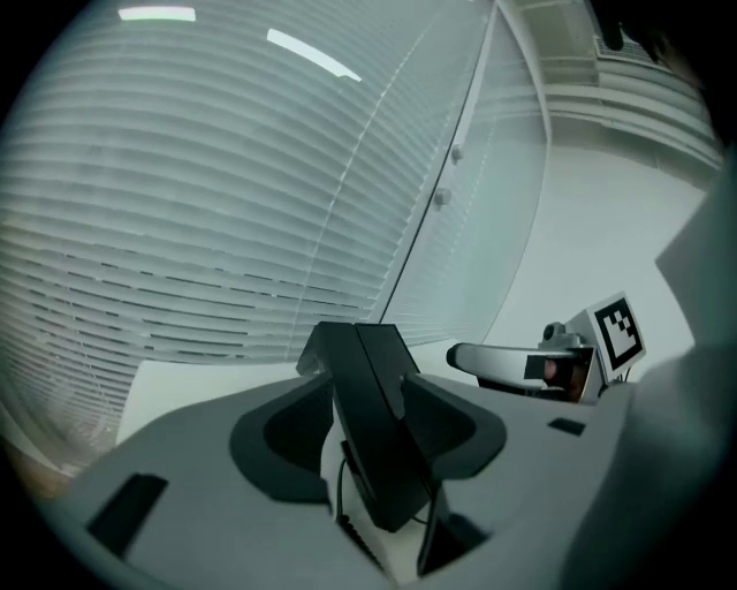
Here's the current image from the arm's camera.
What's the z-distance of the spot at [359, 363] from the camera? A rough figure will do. 16 cm
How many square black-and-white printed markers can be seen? One
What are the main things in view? Gripper jaws, a black box-shaped object, window blinds, a white surface, a white wall, a device with a square marker
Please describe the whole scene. A gripper with two dark-tipped jaws reaches toward a black, box-shaped object on a white surface. Behind it is a large window covered by white horizontal blinds, with a plain white wall to the right. Another device with a square marker on it sits off to the right.
